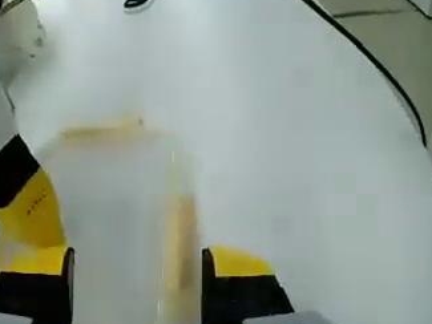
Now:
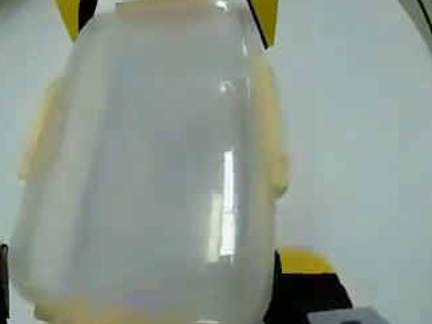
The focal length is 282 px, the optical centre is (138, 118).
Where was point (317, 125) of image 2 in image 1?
[269, 219]
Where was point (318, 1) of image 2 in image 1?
[278, 80]
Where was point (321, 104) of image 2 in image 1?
[274, 196]
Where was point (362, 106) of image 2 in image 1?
[319, 191]
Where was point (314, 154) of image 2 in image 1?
[265, 248]
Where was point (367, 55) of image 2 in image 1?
[327, 131]
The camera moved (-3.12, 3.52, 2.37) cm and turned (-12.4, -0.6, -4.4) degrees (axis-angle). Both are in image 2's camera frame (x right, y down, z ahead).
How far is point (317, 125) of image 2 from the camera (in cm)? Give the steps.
Same point in image 1: (269, 219)
Lens distortion: too large to triangulate
Estimated depth: about 16.7 cm
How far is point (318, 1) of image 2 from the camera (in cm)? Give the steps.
Same point in image 1: (278, 80)
Lens distortion: too large to triangulate
Estimated depth: about 22.6 cm
